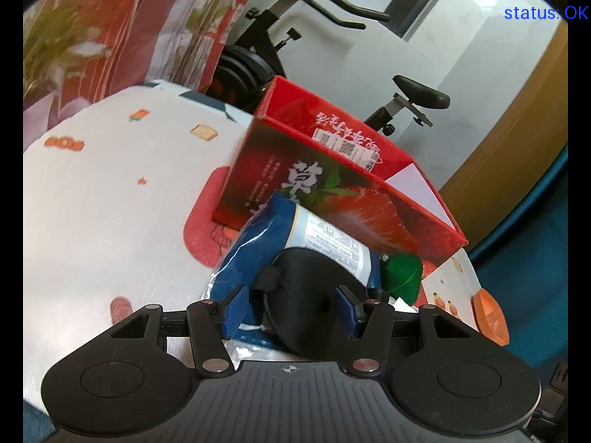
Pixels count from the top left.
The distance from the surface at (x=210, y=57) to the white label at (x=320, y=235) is 72 centimeters.
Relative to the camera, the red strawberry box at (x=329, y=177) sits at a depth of 23 centimeters.
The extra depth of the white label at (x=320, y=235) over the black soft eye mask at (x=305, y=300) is 6 centimeters.
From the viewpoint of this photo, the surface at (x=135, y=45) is 29 centimeters away.
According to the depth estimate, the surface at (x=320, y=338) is 15 centimeters from the camera.
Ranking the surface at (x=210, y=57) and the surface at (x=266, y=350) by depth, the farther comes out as the surface at (x=210, y=57).
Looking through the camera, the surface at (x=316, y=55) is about 98 centimeters away.
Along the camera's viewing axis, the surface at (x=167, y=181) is 27 centimeters out.
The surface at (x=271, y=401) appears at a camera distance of 5 centimeters.
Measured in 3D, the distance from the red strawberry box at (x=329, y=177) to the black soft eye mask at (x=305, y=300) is 12 centimeters.
